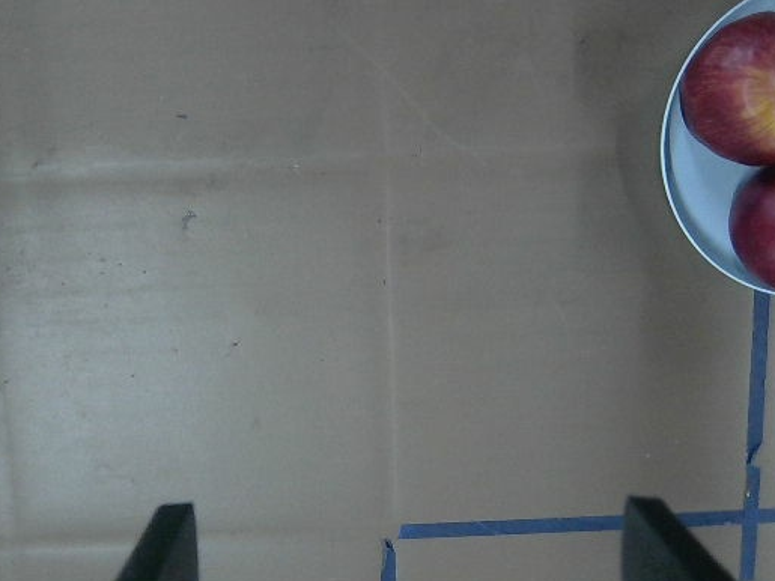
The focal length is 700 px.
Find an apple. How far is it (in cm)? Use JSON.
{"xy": [757, 85], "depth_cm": 34.6}
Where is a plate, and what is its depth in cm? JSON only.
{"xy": [703, 181], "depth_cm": 41.1}
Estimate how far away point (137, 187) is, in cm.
41.6
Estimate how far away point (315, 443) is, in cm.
43.9
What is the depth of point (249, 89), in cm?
40.9
